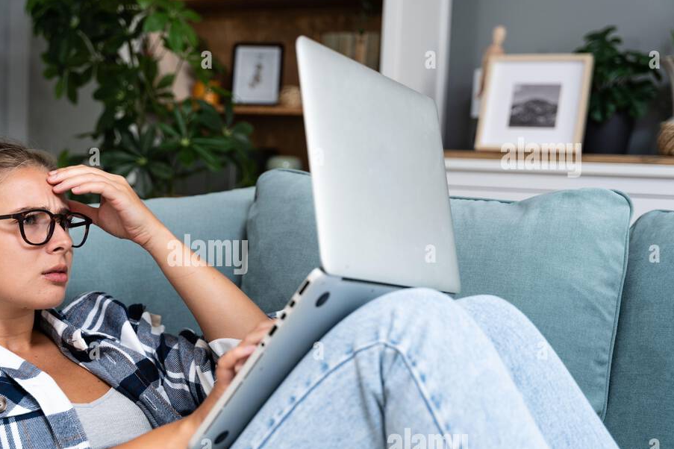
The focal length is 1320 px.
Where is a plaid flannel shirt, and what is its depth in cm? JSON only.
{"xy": [7, 435], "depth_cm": 160.0}
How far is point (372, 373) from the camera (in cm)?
138.2
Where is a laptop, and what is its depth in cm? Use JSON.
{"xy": [350, 222], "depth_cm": 134.5}
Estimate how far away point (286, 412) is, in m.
1.405
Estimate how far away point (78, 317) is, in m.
1.876
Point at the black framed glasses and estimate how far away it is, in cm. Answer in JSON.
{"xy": [42, 224], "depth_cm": 172.6}
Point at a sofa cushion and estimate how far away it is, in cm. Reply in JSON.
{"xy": [489, 256], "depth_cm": 184.9}
